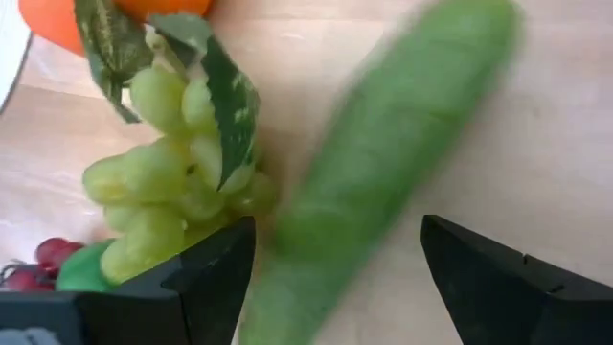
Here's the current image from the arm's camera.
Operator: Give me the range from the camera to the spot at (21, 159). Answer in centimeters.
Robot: About 24.5cm from the camera.
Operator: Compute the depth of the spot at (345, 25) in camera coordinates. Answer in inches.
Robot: Its depth is about 4.8in.
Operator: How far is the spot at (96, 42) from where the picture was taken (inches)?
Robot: About 4.4in.
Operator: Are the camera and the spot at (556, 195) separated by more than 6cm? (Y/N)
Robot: Y
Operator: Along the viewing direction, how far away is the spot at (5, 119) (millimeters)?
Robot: The spot at (5, 119) sits about 248mm away.
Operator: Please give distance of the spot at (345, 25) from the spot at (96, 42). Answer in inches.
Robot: 3.6in or so.
